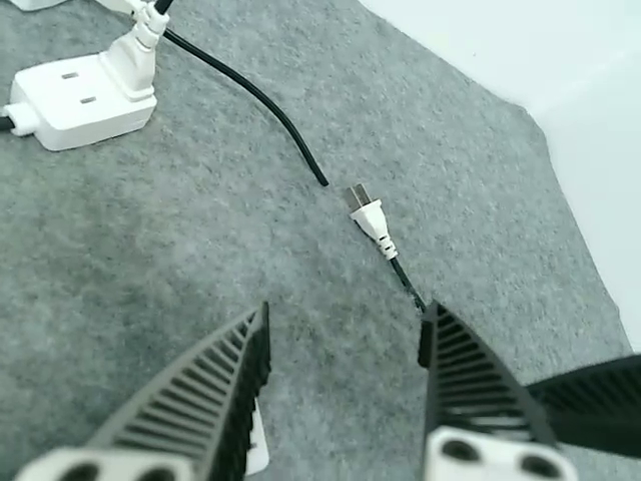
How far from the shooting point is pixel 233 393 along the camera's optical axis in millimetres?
91

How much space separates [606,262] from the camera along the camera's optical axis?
16.66 inches

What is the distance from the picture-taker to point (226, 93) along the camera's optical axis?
20.3 centimetres

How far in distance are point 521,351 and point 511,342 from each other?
0.011m

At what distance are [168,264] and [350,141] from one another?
4.83 inches

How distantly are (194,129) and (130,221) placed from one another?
1.96 inches

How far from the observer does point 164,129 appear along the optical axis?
179 millimetres

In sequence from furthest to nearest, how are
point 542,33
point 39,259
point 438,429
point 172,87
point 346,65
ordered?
point 542,33, point 346,65, point 172,87, point 39,259, point 438,429

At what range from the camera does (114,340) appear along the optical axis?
0.144 m

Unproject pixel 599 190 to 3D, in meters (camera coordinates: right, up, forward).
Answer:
(0.272, 0.043, 0.429)

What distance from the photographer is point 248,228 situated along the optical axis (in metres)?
0.187

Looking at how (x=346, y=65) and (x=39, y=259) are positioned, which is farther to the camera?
(x=346, y=65)

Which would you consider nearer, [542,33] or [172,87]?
[172,87]

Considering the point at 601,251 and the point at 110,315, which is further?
the point at 601,251

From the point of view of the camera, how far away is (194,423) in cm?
8.2

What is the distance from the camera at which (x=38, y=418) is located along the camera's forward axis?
124mm

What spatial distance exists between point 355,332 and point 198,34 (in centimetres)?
15.0

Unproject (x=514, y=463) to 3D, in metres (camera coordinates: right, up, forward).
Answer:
(0.031, -0.035, 0.070)

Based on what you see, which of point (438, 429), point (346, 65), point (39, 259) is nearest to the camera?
point (438, 429)

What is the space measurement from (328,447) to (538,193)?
0.925ft

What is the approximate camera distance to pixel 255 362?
10.9cm

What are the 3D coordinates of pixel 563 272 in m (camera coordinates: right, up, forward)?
(0.192, -0.027, 0.347)

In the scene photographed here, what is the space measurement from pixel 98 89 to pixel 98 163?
0.025 metres
